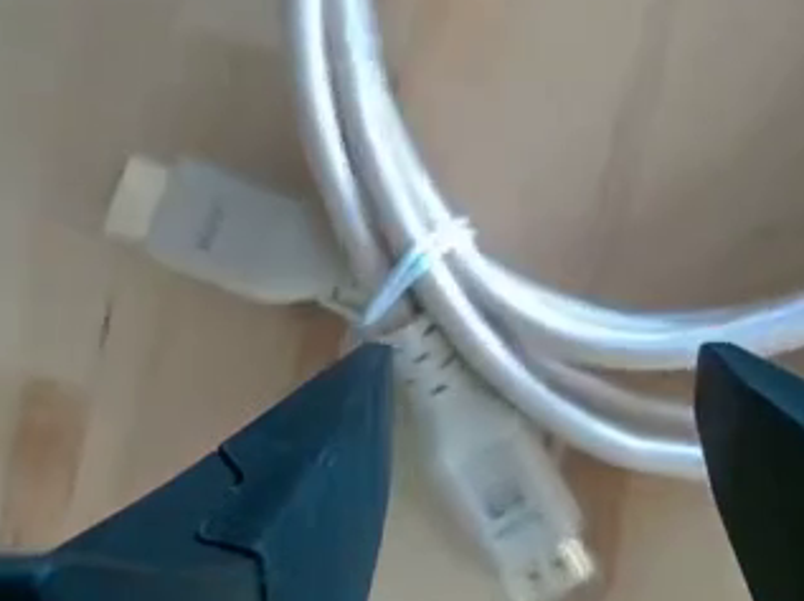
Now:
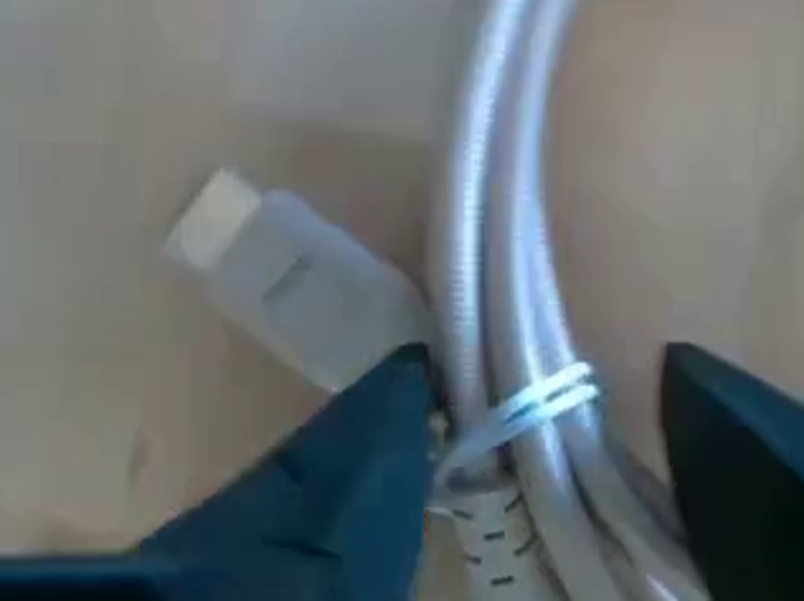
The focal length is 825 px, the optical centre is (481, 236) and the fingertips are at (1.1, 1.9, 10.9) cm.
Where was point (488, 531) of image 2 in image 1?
[415, 356]
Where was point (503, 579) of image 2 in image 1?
[437, 389]
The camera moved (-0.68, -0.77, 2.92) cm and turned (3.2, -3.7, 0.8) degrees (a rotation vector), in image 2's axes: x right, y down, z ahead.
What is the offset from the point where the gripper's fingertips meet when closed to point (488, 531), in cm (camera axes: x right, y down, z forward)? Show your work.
In image 1: (415, 356)
Lens distortion: small
Corrected for the turn = (415, 356) rotated by (-3.2, 3.7, -0.8) degrees = (470, 404)
Disparity in y = 404 - 531 = -127 px
Pixels from centre = 404 - 236 = 168 px
Depth = (focal length * move down - pixels from centre * move ahead) / disparity = (825 * (-0.77) - 168 * 2.92) / (-127) = (-635.25 - 490.56) / (-127) = -1125.81 / (-127) = 8.9 cm
Right of the camera = (x - centre x) * depth / focal length = (488 - 481) * 8.9 / 825 = 0.1 cm
Down from the camera = (y - centre y) * depth / focal length = (531 - 236) * 8.9 / 825 = 3.2 cm
Offset = (right, down, depth) - fingertips = (0.1, 3.2, 8.9) - (1.1, 1.9, 10.9) = (-1.0, 1.3, -2.0) cm
Is that point where the fingertips would close? yes
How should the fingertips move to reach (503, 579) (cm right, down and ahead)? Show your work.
In image 1: (437, 389)
Lens distortion: small
Corrected for the turn = (437, 389) rotated by (-3.2, 3.7, -0.8) degrees = (493, 437)
Disparity in y = 437 - 579 = -142 px
Pixels from centre = 437 - 236 = 201 px
Depth = (focal length * move down - pixels from centre * move ahead) / disparity = (825 * (-0.77) - 201 * 2.92) / (-142) = (-635.25 - 586.92) / (-142) = -1222.17 / (-142) = 8.6 cm
Right of the camera = (x - centre x) * depth / focal length = (503 - 481) * 8.6 / 825 = 0.2 cm
Down from the camera = (y - centre y) * depth / focal length = (579 - 236) * 8.6 / 825 = 3.6 cm
Offset = (right, down, depth) - fingertips = (0.2, 3.6, 8.6) - (1.1, 1.9, 10.9) = (-0.9, 1.7, -2.3) cm
Is that point where the fingertips would close? maybe
